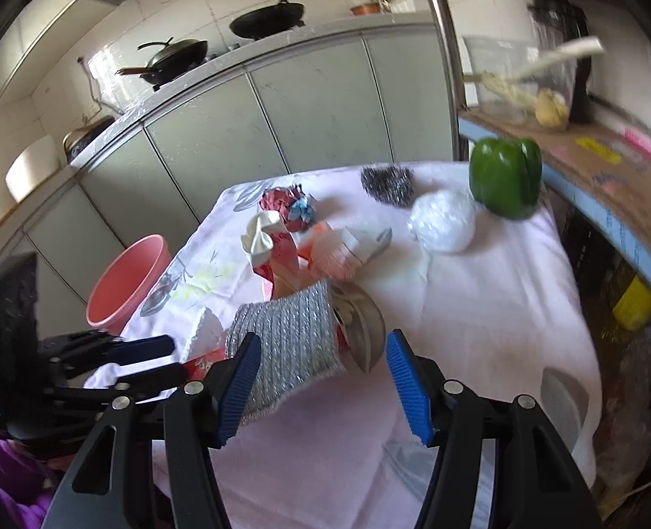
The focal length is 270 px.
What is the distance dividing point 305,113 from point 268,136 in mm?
147

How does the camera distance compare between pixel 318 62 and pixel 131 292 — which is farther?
pixel 318 62

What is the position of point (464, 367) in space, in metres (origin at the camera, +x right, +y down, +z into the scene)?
(0.100, 0.073, 0.162)

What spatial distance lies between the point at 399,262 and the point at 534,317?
0.454 feet

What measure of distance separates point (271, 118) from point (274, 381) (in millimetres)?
847

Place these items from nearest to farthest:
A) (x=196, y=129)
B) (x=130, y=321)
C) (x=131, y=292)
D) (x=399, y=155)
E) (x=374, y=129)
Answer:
(x=130, y=321) → (x=131, y=292) → (x=196, y=129) → (x=374, y=129) → (x=399, y=155)

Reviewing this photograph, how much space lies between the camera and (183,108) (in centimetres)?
66.5

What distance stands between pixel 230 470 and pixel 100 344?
0.459ft

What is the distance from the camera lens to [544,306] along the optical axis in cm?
16.3

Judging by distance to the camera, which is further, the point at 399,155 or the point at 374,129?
the point at 399,155

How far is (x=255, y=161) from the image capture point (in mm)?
857

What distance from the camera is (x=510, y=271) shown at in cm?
19.9

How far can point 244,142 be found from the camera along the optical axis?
80.2cm

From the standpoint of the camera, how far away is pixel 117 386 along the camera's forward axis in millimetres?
112

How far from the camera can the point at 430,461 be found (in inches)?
4.84

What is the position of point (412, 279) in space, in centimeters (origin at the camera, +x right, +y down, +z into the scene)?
(7.9, 1.3, 23.2)

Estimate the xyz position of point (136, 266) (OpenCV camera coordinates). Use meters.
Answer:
(-0.417, 0.003, 0.481)

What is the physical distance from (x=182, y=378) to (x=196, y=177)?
2.854 feet

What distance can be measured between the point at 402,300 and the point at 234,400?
0.566ft

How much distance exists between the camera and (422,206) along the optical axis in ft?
0.756

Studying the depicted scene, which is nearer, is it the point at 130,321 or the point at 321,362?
the point at 321,362

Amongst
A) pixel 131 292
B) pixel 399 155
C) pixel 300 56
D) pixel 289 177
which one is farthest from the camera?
pixel 399 155

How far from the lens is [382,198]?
306 millimetres
